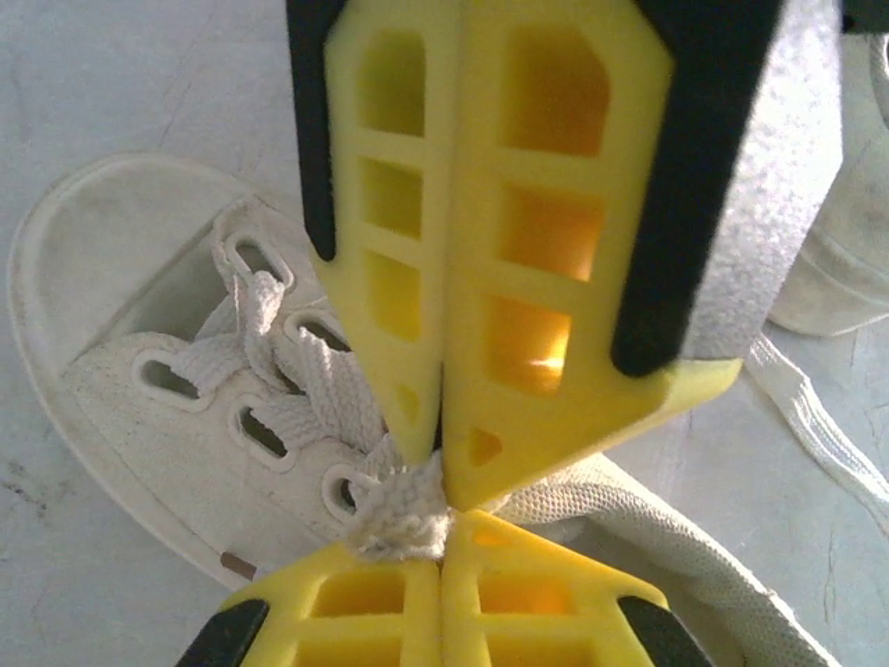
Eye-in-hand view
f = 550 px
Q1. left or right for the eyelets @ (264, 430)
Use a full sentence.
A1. For alignment with the eyelets @ (264, 430), the direction of travel is left.

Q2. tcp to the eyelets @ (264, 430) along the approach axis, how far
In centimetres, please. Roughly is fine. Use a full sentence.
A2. In the pointing direction, the distance still to close between the jaws and the eyelets @ (264, 430) is 3 centimetres.

